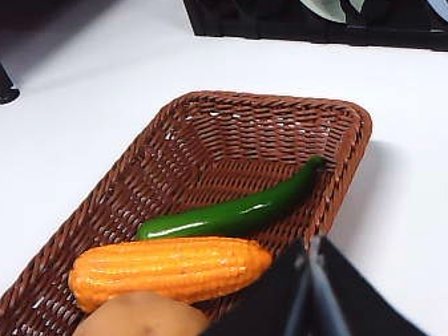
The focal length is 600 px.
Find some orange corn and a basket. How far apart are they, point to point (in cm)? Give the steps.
Orange corn: pixel (169, 268), depth ≈ 40.1 cm
Basket: pixel (194, 161), depth ≈ 54.0 cm
Offset across the image ≈ 6.7 cm
Depth offset = 54.0 − 40.1 = 13.9 cm
Total distance = √(offset across the image² + depth offset²) = √(6.7² + 13.9²) = 15.4 cm
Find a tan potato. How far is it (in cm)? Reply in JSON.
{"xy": [137, 332], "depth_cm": 34.7}
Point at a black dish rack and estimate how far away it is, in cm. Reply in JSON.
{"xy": [367, 5], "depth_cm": 69.9}
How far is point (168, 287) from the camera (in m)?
0.398
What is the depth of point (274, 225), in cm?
47.2
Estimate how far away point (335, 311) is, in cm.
9.6
